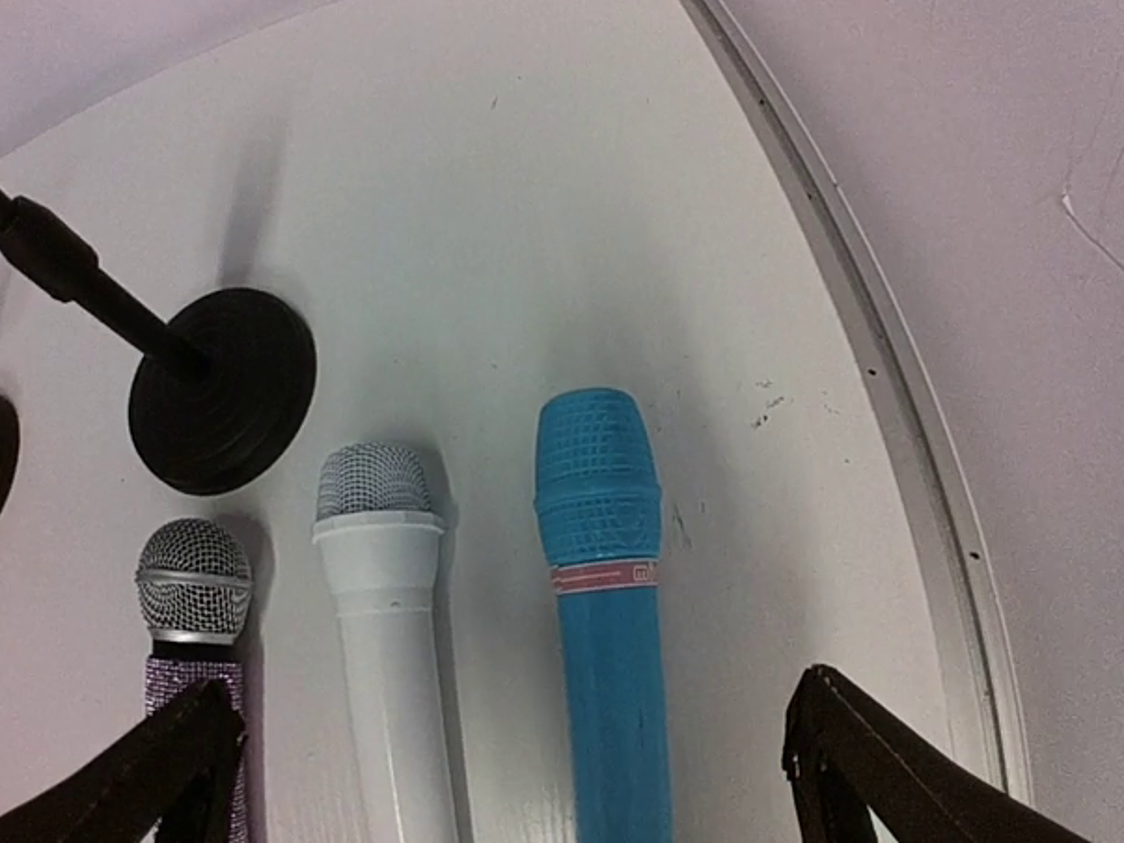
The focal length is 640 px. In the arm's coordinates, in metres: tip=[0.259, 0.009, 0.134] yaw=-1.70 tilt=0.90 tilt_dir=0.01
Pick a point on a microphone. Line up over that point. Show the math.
Microphone: at (595, 470)
Spot straight below the gripper: (574, 694)
Offset right in the picture ≈ 0.012 m
Offset up in the picture ≈ 0.074 m
Picture right, in the arm's axes = (cos(yaw), sin(yaw)) = (cos(-1.70), sin(-1.70)) = (-0.129, -0.992)
Picture up, in the arm's axes = (-sin(yaw), cos(yaw)) = (0.992, -0.129)
Move = offset right * picture right + offset up * picture up = 0.012 * (-0.129, -0.992) + 0.074 * (0.992, -0.129) = (0.072, -0.021) m
Goal = tip + move = (0.259, 0.009) + (0.072, -0.021) = (0.331, -0.012) m
Length of the move = sqrt(0.072^2 + (-0.021)^2) = 0.075 m
Lined up to begin with (within 0.02 m)? 0.075 >= 0.02, so no
